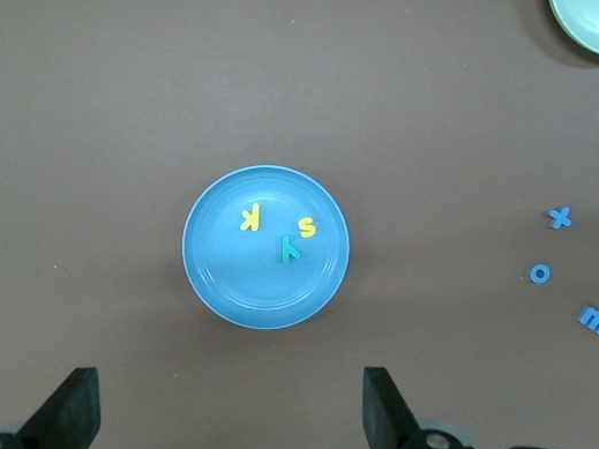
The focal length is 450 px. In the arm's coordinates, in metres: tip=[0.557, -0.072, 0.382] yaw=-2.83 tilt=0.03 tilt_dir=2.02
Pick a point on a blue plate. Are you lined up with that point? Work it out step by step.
Blue plate: pixel (266, 238)
Spot straight below the gripper: (251, 221)
Error right in the image ≈ 0.018 m
Error up in the image ≈ -0.022 m
Image right, in the arm's axes = (cos(yaw), sin(yaw)) = (cos(-2.83), sin(-2.83)) = (-0.952, -0.307)
Image up, in the arm's axes = (-sin(yaw), cos(yaw)) = (0.307, -0.952)
Move = error right × image right + error up × image up = 0.018 × (-0.952, -0.307) + (-0.022) × (0.307, -0.952) = (-0.024, 0.015) m
Goal = tip + move = (0.557, -0.072) + (-0.024, 0.015) = (0.533, -0.057) m
Distance to move = √((-0.024)² + 0.015²) = 0.028 m
Lined up (within 0.02 m)? 0.028 ≥ 0.02, so no
